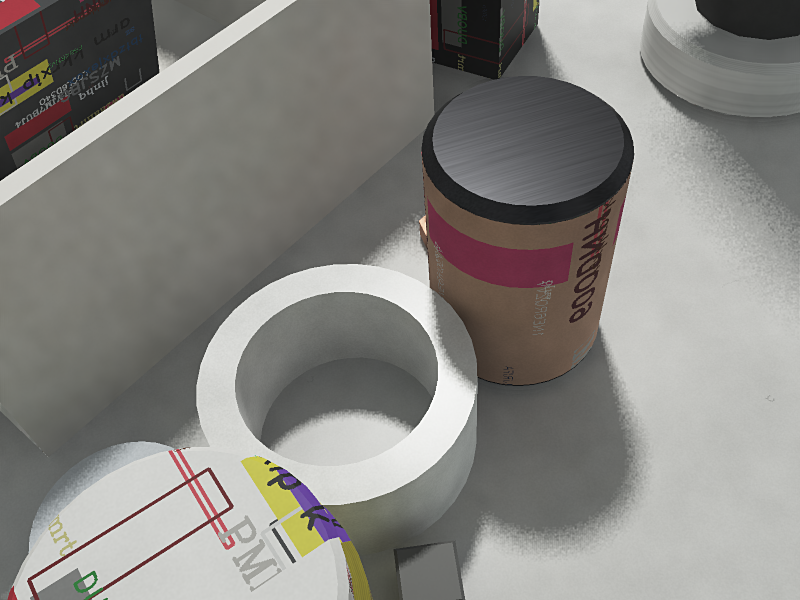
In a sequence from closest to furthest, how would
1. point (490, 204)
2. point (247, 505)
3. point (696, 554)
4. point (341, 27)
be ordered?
1. point (247, 505)
2. point (490, 204)
3. point (696, 554)
4. point (341, 27)

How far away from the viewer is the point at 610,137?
28.9 centimetres

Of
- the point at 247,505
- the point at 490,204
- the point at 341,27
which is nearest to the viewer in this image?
the point at 247,505

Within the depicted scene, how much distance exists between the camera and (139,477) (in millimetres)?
183

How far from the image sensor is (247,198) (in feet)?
1.218

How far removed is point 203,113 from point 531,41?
9.79 inches

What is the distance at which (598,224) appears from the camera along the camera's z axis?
0.934ft

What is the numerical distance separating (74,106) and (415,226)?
199 millimetres

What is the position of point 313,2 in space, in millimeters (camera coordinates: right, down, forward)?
(-35, -121, 342)

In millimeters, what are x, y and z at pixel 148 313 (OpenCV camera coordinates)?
(-107, 6, 358)

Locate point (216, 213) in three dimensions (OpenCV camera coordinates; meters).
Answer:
(-0.079, -0.037, 0.360)

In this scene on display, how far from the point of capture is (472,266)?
301 millimetres

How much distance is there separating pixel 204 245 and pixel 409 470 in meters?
0.143

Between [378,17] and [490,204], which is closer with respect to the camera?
[490,204]

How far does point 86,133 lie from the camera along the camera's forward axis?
0.963 ft

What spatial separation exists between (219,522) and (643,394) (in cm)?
22.6

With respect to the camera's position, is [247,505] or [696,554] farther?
[696,554]

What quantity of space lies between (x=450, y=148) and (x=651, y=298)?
0.469 feet

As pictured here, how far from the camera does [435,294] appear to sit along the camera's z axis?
33.1cm

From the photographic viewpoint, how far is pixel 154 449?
13.02 inches

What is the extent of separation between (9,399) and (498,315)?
18.9 cm

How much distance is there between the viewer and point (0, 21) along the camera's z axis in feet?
1.249

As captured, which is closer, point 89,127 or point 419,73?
point 89,127
